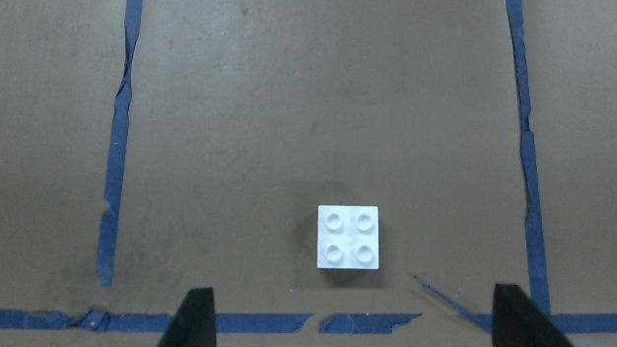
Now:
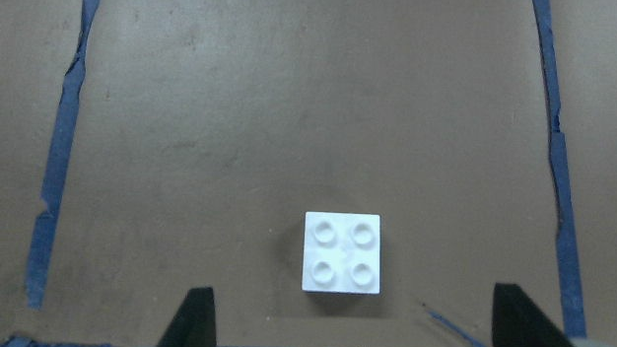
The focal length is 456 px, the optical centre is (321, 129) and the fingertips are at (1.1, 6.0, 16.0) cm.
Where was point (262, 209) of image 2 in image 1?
[283, 203]
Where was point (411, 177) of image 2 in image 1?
[404, 173]
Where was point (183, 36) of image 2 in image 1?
[211, 60]
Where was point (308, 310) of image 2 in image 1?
[322, 282]
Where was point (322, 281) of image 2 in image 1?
[333, 260]
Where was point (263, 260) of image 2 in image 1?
[285, 244]
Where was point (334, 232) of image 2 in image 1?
[341, 221]
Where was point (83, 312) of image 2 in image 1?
[144, 290]
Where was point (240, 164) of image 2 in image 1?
[263, 166]
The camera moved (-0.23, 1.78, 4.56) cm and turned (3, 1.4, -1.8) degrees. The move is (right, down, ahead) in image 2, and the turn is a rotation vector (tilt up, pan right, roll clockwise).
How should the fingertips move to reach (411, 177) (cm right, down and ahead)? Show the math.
In image 1: (404, 173)
Lens distortion: small
Corrected for the turn = (404, 173) rotated by (-3, -1.4, 1.8) degrees = (391, 199)
Parallax in y = 199 - 177 = 22 px
Pixels from centre = 199 - 129 = 70 px
Depth = (focal length × move down - pixels from centre × move ahead) / parallax = (456 × 1.78 - 70 × 4.56) / 22 = (811.68 - 319.2) / 22 = 492.48 / 22 = 22.4 cm
Right of the camera = (x - centre x) × depth / focal length = (411 - 321) × 22.4 / 456 = 4.4 cm
Down from the camera = (y - centre y) × depth / focal length = (177 - 129) × 22.4 / 456 = 2.4 cm
From the fingertips = (right, down, depth) - fingertips = (4.4, 2.4, 22.4) - (1.1, 6.0, 16.0) = (3.3, -3.6, 6.4) cm
Between the fingers? no
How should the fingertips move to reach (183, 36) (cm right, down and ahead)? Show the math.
In image 1: (211, 60)
Lens distortion: small
Corrected for the turn = (211, 60) rotated by (-3, -1.4, 1.8) degrees = (202, 80)
Parallax in y = 80 - 36 = 44 px
Pixels from centre = 80 - 129 = -49 px
Depth = (focal length × move down - pixels from centre × move ahead) / parallax = (456 × 1.78 - (-49) × 4.56) / 44 = (811.68 - (-223.44)) / 44 = 1035.12 / 44 = 23.5 cm
Right of the camera = (x - centre x) × depth / focal length = (183 - 321) × 23.5 / 456 = -7.1 cm
Down from the camera = (y - centre y) × depth / focal length = (36 - 129) × 23.5 / 456 = -4.8 cm
From the fingertips = (right, down, depth) - fingertips = (-7.1, -4.8, 23.5) - (1.1, 6.0, 16.0) = (-8.2, -10.8, 7.5) cm
Between the fingers? no
